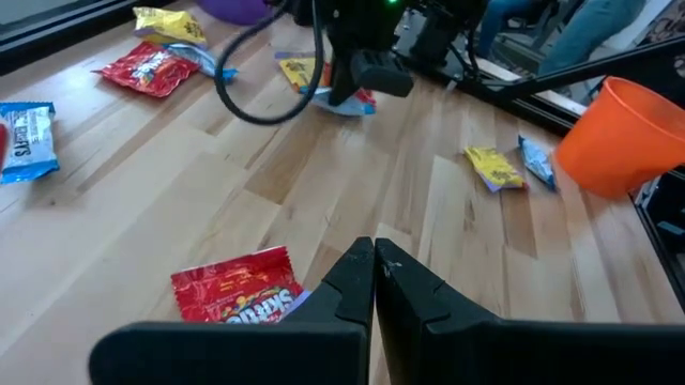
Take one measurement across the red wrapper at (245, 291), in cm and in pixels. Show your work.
Real size ≈ 8.0 cm
Edge pixels: (179, 308), (295, 279)
Size in the image = √((295 - 179)² + (308 - 279)²) = 120 px
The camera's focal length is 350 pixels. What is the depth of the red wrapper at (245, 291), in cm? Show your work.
Depth = focal length · real size / size in the image = 350 · 8.0 / 120 = 23.3 cm
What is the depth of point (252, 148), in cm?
34.4
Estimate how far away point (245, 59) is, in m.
0.441
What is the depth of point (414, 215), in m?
0.353
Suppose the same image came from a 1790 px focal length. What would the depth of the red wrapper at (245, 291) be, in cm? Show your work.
Depth = focal length · real size / size in the image = 1790 · 8.0 / 120 = 119.3 cm
